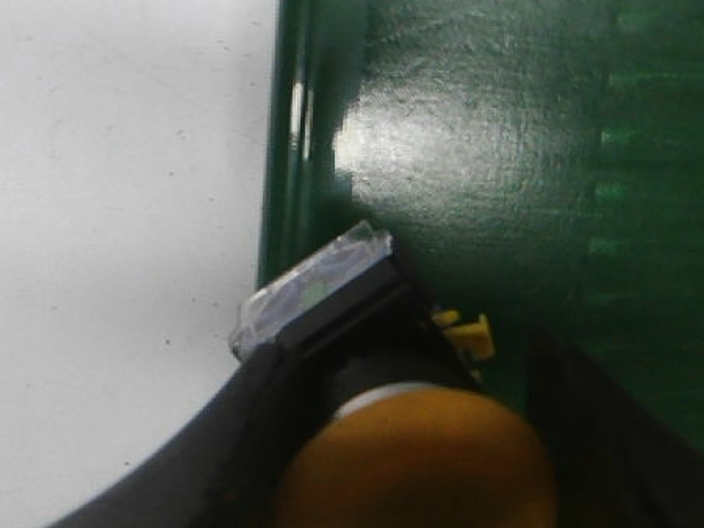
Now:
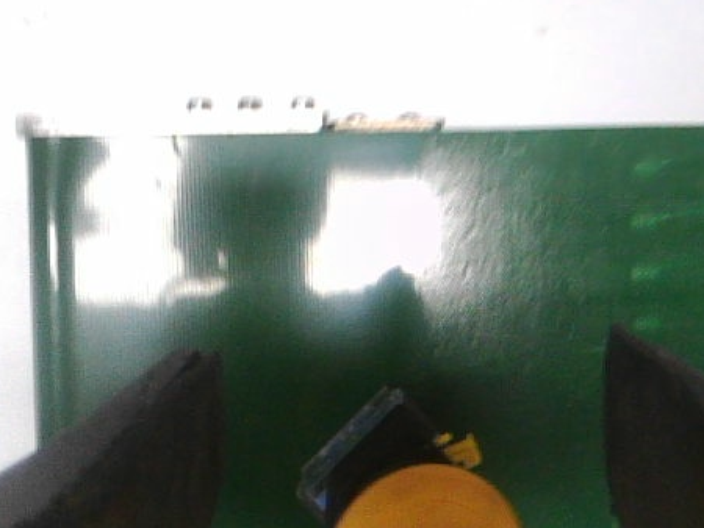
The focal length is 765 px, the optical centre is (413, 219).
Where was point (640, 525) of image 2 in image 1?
on the gripper
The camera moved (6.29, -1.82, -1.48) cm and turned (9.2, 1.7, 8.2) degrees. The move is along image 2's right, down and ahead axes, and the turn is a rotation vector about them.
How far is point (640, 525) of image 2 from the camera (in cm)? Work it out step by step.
Match in image 1: it moves with the camera, so can't triangulate
Depth ≈ 11.0 cm
